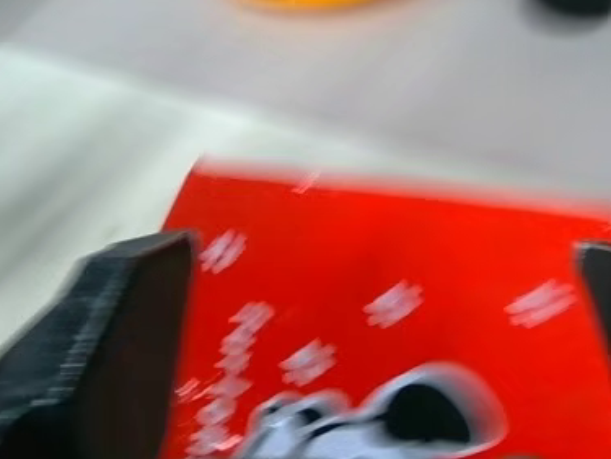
(1) the spot at (303, 2) further than 900 mm from cam
Options: Yes | No
Solution: No
(2) What is the depth value of the spot at (271, 144)?
Options: 233 mm | 375 mm
Solution: 375 mm
(3) Distance of the spot at (484, 454) from the lens?
Options: 179 mm | 1788 mm | 385 mm | 830 mm
Solution: 179 mm
(4) How far away does the spot at (382, 54) sit from the point where this was shot?
Options: 293 mm | 418 mm | 206 mm | 596 mm
Solution: 418 mm
